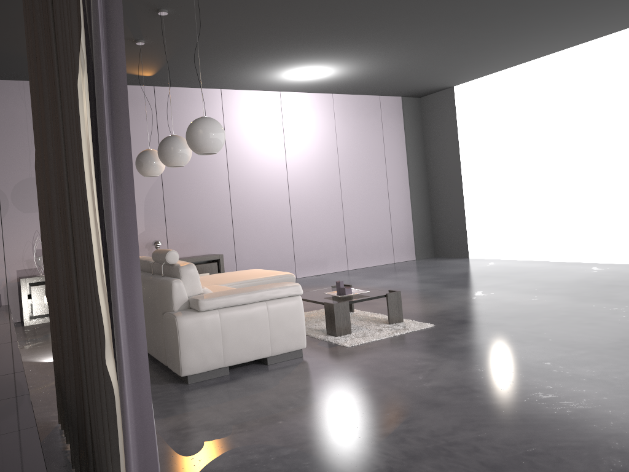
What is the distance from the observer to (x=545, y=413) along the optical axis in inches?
100

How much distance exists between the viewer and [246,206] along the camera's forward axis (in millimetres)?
8301

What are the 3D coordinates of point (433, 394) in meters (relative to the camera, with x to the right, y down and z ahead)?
(0.64, 1.00, 2.93)

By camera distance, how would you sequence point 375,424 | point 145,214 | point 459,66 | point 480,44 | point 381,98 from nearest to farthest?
point 375,424
point 480,44
point 145,214
point 459,66
point 381,98

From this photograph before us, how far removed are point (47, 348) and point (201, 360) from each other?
231cm

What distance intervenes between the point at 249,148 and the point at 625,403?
657 cm

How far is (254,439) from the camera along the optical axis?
100 inches

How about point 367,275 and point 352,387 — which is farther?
point 367,275

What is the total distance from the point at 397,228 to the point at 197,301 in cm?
661

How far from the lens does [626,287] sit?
18.1 feet

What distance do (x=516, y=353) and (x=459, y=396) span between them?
89 centimetres

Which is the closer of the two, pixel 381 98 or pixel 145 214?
pixel 145 214

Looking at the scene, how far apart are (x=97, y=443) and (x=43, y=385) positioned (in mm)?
2473

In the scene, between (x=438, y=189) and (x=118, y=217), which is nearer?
(x=118, y=217)

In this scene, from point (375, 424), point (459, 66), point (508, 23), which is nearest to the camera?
point (375, 424)

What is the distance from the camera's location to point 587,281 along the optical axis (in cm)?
608

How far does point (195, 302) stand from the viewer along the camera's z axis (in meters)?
3.57

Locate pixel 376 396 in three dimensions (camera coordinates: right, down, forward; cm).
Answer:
(34, 103, 298)

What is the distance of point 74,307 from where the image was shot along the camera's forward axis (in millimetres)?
1968

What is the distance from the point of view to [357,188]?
30.7ft

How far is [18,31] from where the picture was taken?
5206 mm

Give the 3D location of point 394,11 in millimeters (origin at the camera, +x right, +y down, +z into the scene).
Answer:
(810, -2014, 5543)

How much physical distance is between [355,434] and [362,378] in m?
0.81
